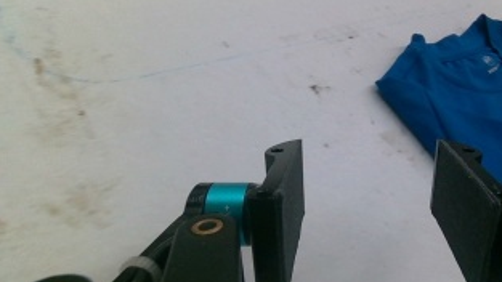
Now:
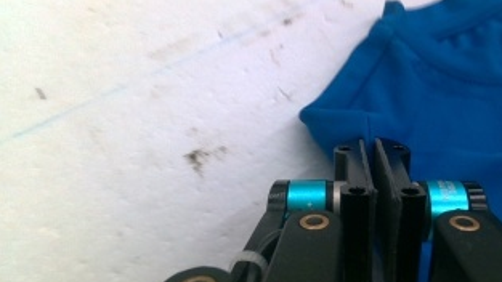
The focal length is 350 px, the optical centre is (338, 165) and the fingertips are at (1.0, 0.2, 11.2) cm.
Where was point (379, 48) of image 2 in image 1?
[412, 58]
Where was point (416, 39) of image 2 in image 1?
[430, 58]
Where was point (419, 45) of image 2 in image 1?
[432, 61]
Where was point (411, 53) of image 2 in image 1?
[430, 64]
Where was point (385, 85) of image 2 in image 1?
[416, 78]
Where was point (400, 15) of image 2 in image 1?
[422, 43]
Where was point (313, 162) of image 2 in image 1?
[378, 104]
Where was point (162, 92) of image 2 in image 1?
[290, 56]
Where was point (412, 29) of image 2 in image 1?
[428, 53]
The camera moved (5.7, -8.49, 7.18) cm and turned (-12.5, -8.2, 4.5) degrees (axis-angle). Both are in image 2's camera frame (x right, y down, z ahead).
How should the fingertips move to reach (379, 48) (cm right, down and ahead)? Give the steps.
Same point in image 1: (412, 58)
Lens distortion: small
Corrected for the turn = (412, 58) rotated by (12.5, 8.2, -4.5) degrees = (464, -49)
Disparity in y = -49 − 48 = -97 px
Pixels from centre = -49 − 165 = -214 px
Depth = (focal length × move down − pixels from centre × move ahead) ÷ disparity = (350 × (-8.49) − (-214) × 7.18) ÷ (-97) = (-2971.5 − (-1536.52)) ÷ (-97) = -1434.98 ÷ (-97) = 14.8 cm
Right of the camera = (x − centre x) × depth ÷ focal length = (379 − 338) × 14.8 ÷ 350 = 1.7 cm
Down from the camera = (y − centre y) × depth ÷ focal length = (48 − 165) × 14.8 ÷ 350 = -4.9 cm
Offset = (right, down, depth) − fingertips = (1.7, -4.9, 14.8) − (1.0, 0.2, 11.2) = (0.7, -5.1, 3.6) cm
Between the fingers? no
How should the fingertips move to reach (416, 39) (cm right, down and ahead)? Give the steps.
Same point in image 1: (430, 58)
Lens distortion: small
Corrected for the turn = (430, 58) rotated by (12.5, 8.2, -4.5) degrees = (486, -52)
Disparity in y = -52 − 39 = -91 px
Pixels from centre = -52 − 165 = -217 px
Depth = (focal length × move down − pixels from centre × move ahead) ÷ disparity = (350 × (-8.49) − (-217) × 7.18) ÷ (-91) = (-2971.5 − (-1558.06)) ÷ (-91) = -1413.44 ÷ (-91) = 15.5 cm
Right of the camera = (x − centre x) × depth ÷ focal length = (416 − 338) × 15.5 ÷ 350 = 3.5 cm
Down from the camera = (y − centre y) × depth ÷ focal length = (39 − 165) × 15.5 ÷ 350 = -5.6 cm
Offset = (right, down, depth) − fingertips = (3.5, -5.6, 15.5) − (1.0, 0.2, 11.2) = (2.5, -5.8, 4.3) cm
Between the fingers? no
